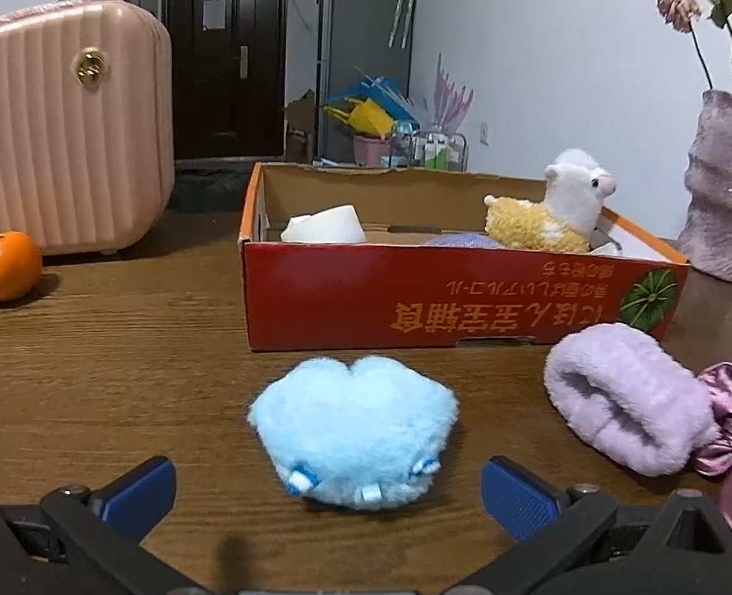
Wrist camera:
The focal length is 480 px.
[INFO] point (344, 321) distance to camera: 28 centimeters
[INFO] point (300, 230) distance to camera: 34 centimeters
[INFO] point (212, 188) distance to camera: 116 centimeters
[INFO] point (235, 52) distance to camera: 401 centimeters
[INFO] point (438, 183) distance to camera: 48 centimeters
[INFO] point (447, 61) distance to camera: 213 centimeters
